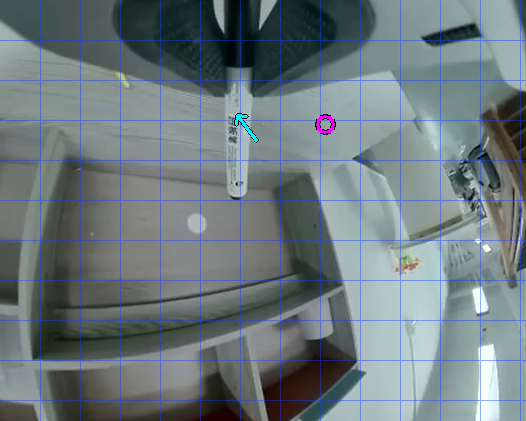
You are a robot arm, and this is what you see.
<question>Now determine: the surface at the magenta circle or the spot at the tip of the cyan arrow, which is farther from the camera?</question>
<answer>The surface at the magenta circle</answer>
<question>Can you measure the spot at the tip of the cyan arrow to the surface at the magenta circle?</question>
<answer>About 32 cm</answer>
